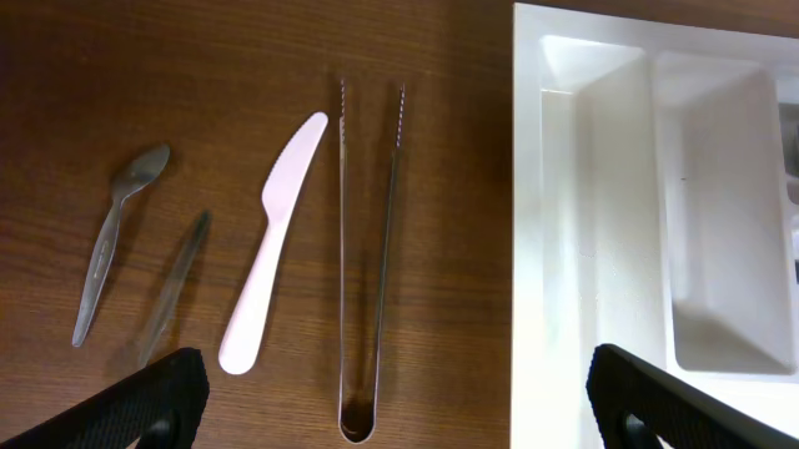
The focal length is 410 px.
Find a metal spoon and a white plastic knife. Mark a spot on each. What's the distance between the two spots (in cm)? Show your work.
Metal spoon: at (145, 167), depth: about 25.6 cm
White plastic knife: at (284, 182), depth: about 26.2 cm
Difference in the image plane: about 8.7 cm
Depth difference = 26.2 - 25.6 = 0.6 cm
Distance = sqrt(difference in the image plane^2 + depth difference^2) = sqrt(8.7^2 + 0.6^2) = 8.7 cm
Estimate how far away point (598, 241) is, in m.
0.28
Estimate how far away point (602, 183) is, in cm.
27.9
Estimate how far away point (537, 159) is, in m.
0.23
